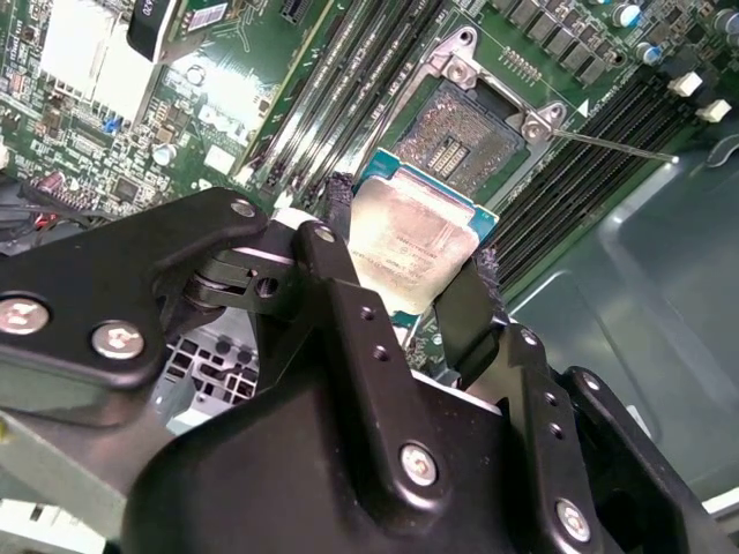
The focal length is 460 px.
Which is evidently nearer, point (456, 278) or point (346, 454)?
point (346, 454)

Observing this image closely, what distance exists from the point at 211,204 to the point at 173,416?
169 mm

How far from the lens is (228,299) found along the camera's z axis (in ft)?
0.334

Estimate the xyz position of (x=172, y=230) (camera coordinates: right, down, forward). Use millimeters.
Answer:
(-37, -8, 87)

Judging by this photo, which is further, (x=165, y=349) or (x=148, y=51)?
(x=148, y=51)

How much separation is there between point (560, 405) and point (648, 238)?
6.47 inches

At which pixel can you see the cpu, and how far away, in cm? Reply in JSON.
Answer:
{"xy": [415, 242], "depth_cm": 14.5}

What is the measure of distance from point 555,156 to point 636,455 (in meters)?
0.171

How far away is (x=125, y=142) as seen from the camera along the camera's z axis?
232 millimetres

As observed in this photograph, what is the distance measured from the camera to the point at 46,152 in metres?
0.237

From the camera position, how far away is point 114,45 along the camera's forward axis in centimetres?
19.7

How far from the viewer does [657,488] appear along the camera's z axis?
0.280 ft

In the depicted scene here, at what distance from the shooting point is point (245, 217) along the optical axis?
0.103 meters

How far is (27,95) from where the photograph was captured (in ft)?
0.722

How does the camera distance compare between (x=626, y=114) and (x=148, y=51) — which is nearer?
(x=148, y=51)

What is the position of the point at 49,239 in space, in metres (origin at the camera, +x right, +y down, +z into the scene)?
(-0.184, -0.020, 0.262)

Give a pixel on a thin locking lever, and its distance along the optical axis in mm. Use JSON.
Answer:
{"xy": [611, 144], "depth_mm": 220}

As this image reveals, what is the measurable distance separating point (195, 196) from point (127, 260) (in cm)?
3.0

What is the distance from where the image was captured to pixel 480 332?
0.131 meters
